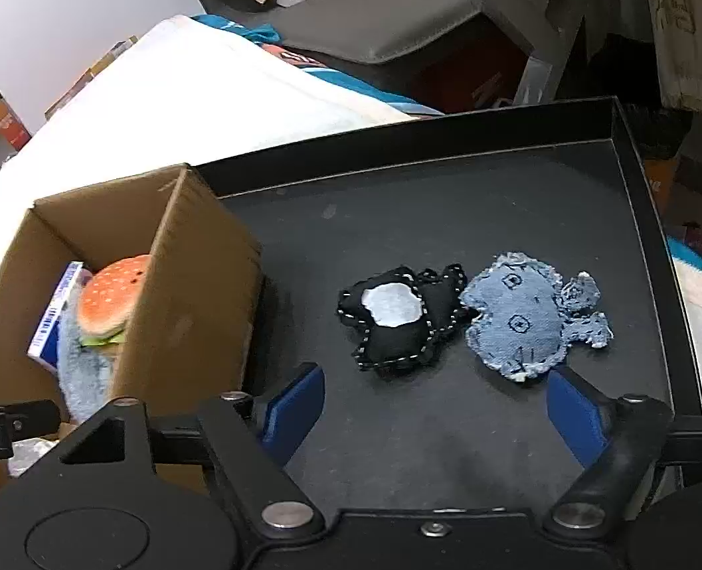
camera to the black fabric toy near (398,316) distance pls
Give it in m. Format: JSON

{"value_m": 0.242}

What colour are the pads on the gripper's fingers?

The gripper's finger pads are blue.

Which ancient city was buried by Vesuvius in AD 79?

Pompeii

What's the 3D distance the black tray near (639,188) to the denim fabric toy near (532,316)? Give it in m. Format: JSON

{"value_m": 0.097}

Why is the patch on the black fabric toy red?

It isn't red; the patch is white.

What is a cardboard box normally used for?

Storing or shipping things

